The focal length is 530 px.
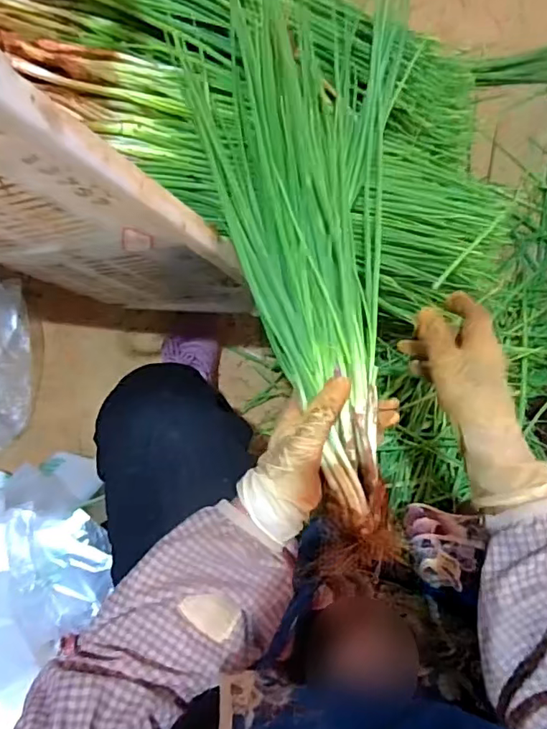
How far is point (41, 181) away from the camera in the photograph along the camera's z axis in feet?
1.359

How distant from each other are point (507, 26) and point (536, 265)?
458 millimetres

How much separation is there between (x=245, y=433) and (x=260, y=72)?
0.338 metres

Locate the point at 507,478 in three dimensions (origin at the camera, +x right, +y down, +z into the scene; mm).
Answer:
(169, 82, 377)

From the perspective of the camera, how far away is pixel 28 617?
2.110 feet

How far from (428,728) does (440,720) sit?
11mm

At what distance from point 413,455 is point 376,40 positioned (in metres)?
0.505

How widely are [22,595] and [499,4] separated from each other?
1.231m

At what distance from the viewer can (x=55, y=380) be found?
0.880 metres

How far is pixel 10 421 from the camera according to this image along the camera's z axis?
0.828 m

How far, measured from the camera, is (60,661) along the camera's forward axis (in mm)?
339

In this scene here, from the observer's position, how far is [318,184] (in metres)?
0.485

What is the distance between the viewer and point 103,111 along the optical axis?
52.1cm

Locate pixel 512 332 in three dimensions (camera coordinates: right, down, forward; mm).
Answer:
(386, -51, 846)

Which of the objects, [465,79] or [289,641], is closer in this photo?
[289,641]

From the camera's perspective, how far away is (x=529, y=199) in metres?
0.905

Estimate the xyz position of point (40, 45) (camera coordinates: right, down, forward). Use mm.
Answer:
(-218, -299, 515)

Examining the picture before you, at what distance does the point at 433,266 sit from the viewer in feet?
1.818

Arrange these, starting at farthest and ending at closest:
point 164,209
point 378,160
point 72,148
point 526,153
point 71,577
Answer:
1. point 526,153
2. point 71,577
3. point 378,160
4. point 164,209
5. point 72,148

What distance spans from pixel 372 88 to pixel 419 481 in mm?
502

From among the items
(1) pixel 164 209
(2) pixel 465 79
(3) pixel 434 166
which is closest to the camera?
(1) pixel 164 209

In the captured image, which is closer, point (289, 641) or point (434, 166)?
point (289, 641)

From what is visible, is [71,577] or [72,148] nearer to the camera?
[72,148]
